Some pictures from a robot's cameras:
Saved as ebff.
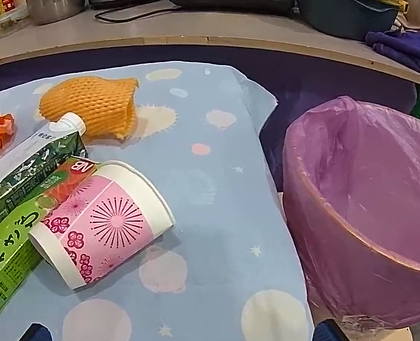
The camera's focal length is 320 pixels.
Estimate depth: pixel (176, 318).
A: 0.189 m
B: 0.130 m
A
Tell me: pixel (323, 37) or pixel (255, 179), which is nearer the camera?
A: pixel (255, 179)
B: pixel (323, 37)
A
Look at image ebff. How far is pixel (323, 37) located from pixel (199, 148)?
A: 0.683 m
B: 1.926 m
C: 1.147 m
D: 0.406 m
D
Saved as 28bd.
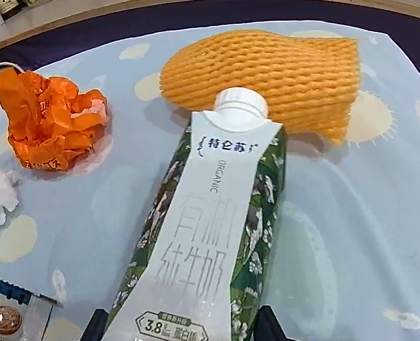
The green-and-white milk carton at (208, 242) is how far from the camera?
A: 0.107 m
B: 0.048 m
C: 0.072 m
A
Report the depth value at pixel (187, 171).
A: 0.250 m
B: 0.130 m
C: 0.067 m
B
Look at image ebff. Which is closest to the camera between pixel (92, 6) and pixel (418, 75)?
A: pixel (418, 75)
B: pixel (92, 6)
A
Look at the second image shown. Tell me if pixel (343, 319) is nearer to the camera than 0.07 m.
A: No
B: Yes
A
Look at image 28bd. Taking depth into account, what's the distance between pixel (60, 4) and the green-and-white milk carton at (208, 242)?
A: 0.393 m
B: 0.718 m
B
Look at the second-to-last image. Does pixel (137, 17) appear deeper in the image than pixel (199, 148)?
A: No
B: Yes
B
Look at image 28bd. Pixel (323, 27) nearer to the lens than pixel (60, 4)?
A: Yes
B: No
A
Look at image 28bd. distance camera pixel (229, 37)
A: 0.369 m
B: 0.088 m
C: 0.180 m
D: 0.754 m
C
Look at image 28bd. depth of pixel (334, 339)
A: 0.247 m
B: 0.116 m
B
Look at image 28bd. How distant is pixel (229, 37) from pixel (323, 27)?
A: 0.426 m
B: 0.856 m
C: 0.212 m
C
